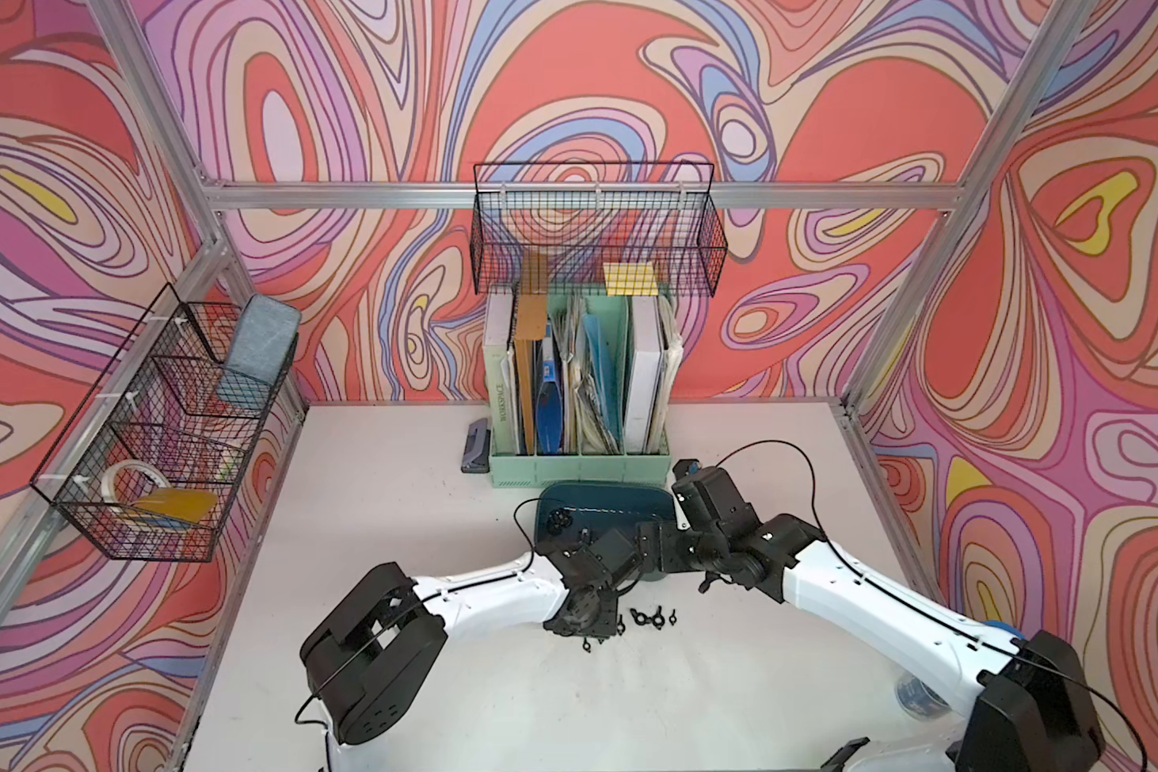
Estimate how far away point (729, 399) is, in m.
1.27
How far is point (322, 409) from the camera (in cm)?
123.9
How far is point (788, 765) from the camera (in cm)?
80.1
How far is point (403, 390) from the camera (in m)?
1.24
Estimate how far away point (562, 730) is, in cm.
82.8
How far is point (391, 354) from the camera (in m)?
1.17
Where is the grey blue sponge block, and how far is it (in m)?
(264, 338), 0.822 m
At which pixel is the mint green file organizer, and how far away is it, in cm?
(585, 405), 96.5 cm
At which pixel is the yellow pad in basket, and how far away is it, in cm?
(180, 504), 68.2 cm
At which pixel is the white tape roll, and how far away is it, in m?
(123, 465), 0.706 m
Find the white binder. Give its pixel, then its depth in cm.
(644, 345), 93.8 cm
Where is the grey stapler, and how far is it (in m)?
(476, 458), 1.084 m
